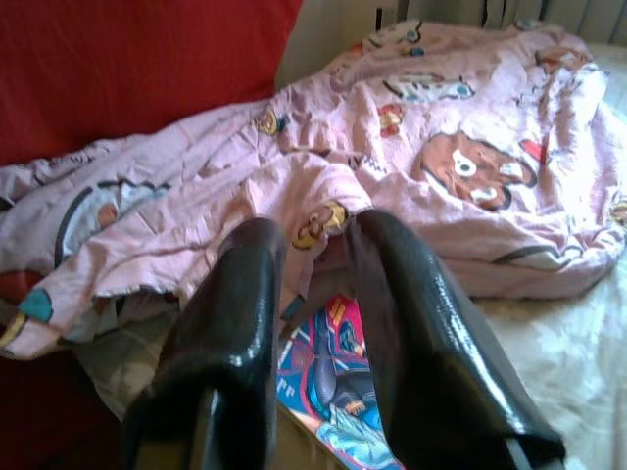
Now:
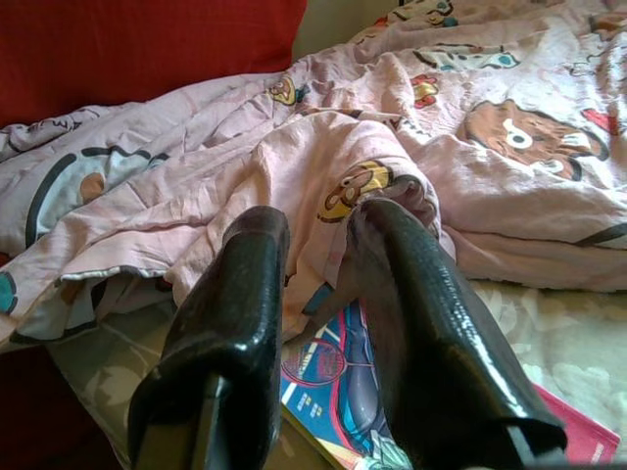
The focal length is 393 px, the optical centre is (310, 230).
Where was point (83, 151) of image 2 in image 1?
[98, 184]
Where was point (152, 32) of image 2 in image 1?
[153, 79]
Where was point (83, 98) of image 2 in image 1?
[94, 134]
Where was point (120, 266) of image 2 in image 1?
[140, 285]
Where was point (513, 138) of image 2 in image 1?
[461, 167]
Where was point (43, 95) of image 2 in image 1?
[61, 134]
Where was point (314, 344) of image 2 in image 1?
[290, 342]
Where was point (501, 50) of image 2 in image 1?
[460, 80]
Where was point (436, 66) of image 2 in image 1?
[402, 95]
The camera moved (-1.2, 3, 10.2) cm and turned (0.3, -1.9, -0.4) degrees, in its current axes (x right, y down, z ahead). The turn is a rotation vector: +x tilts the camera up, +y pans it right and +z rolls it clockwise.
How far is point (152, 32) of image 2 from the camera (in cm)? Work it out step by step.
Same point in image 1: (153, 79)
Lens distortion: small
Corrected for the turn = (153, 79) rotated by (-0.3, 1.9, 0.4) degrees = (169, 82)
Shift in y = 82 - 32 = 50 px
Pixels from centre = 82 - 230 = -148 px
Depth = (focal length * move down - pixels from centre * move ahead) / shift = (393 * 3 - (-148) * 10.2) / 50 = (1179 - (-1509.6)) / 50 = 2688.6 / 50 = 53.8 cm
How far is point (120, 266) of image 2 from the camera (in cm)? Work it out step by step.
Same point in image 1: (140, 285)
Lens distortion: small
Corrected for the turn = (140, 285) rotated by (-0.3, 1.9, 0.4) degrees = (155, 285)
Shift in x = 155 - 120 = 35 px
Pixels from centre = 155 - 310 = -155 px
Depth = (focal length * move right - pixels from centre * move ahead) / shift = (393 * (-1.2) - (-155) * 10.2) / 35 = (-471.6 - (-1581)) / 35 = 1109.4 / 35 = 31.7 cm
